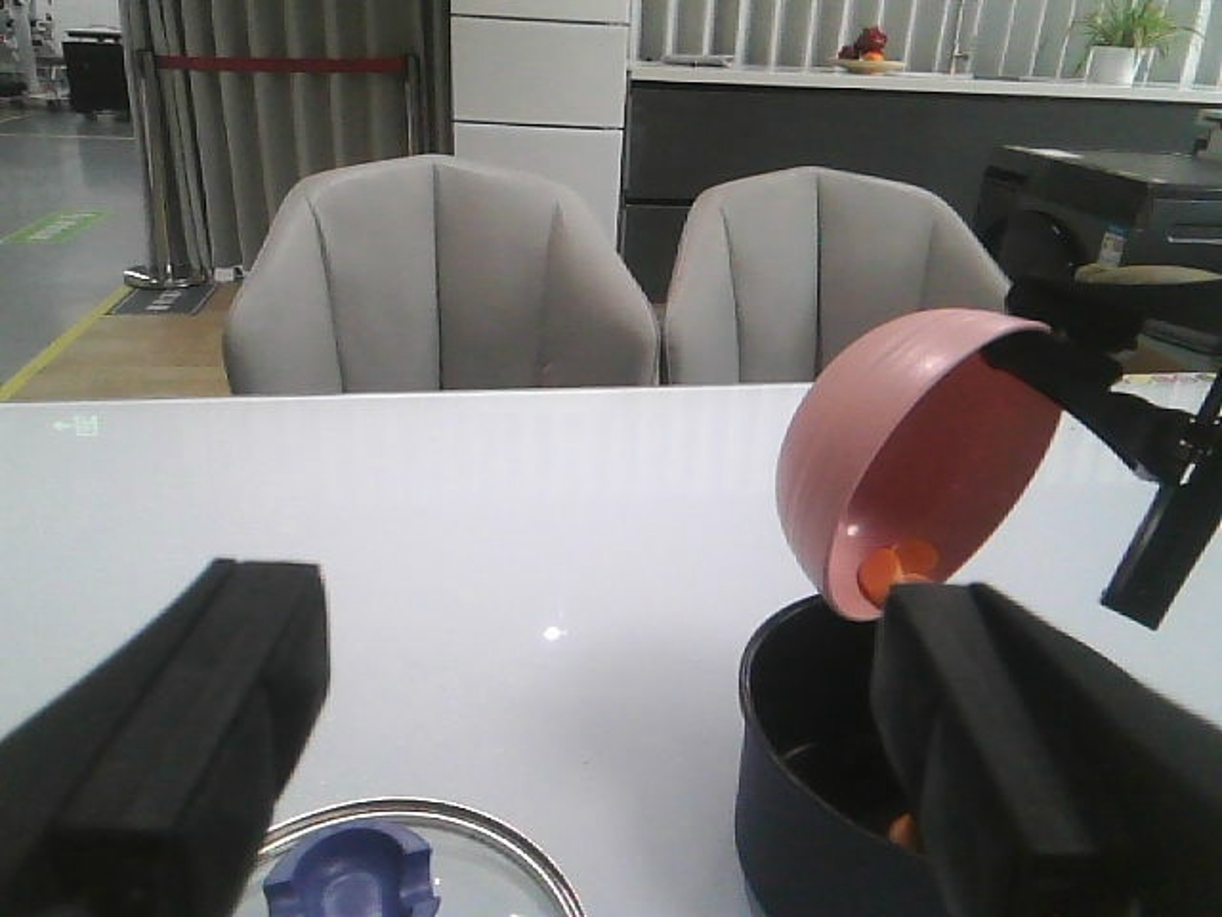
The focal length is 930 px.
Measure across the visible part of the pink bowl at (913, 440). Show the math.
Actual size ≈ 11.9 cm
Edges: (799, 561), (1036, 323)
Size in pixels = √((1036 − 799)² + (561 − 323)²) = 336 px
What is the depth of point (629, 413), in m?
0.863
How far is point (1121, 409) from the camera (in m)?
0.322
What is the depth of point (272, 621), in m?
0.081
